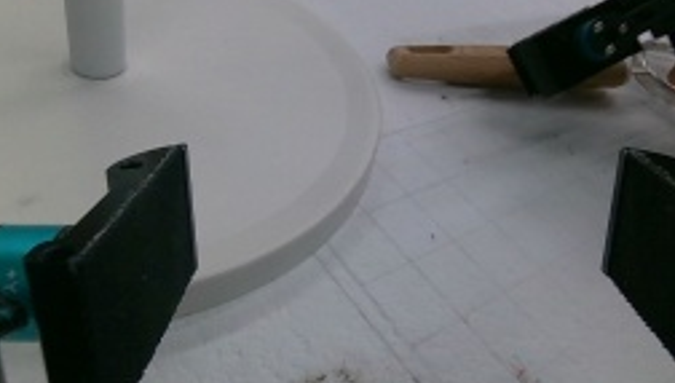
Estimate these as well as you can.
Could you tell me how far apart the spot at pixel (328, 17) and the spot at pixel (384, 105) really are (cm)? Round it. Don't use digits.
Answer:
eight centimetres
Could you tell me how far apart the spot at pixel (183, 95) and the spot at pixel (164, 129) really are (cm)? Round it. Don't use digits.
Answer:
two centimetres
Could you tell me how far apart the spot at pixel (57, 180) and the spot at pixel (595, 62) really are (cm)? Round it. Don't use digits.
Answer:
nineteen centimetres
Assess if the spot at pixel (595, 62) is at a larger distance from the camera than the spot at pixel (333, 309).
Answer:
yes
Which is the more faraway one, the spot at pixel (384, 105) or the spot at pixel (328, 17)?
Answer:
the spot at pixel (328, 17)
